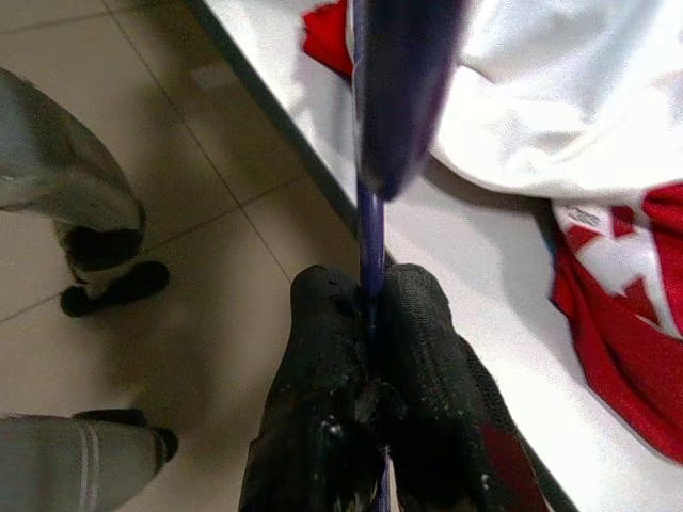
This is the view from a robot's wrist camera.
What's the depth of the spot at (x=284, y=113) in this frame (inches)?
8.0 inches
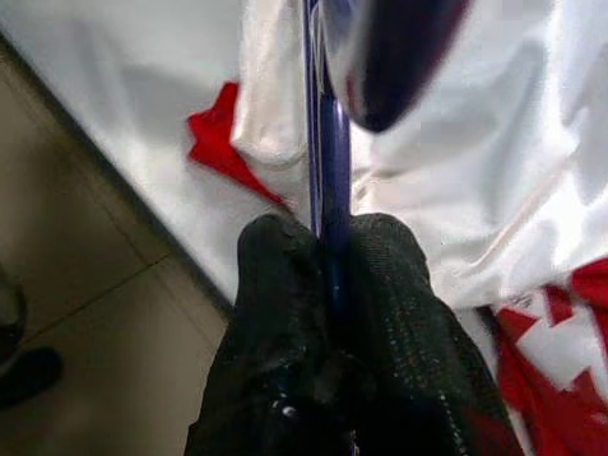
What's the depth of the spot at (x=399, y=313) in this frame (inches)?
2.6 inches
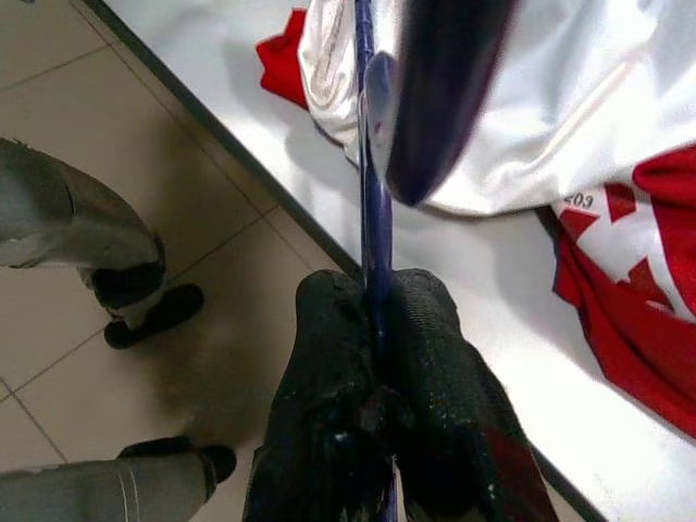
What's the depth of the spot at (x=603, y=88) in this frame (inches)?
6.8 inches
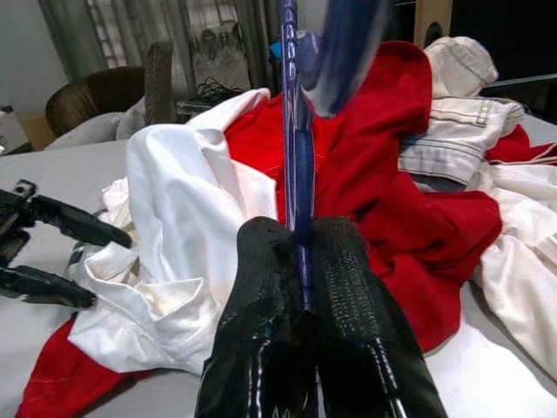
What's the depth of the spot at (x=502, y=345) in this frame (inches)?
9.5 inches
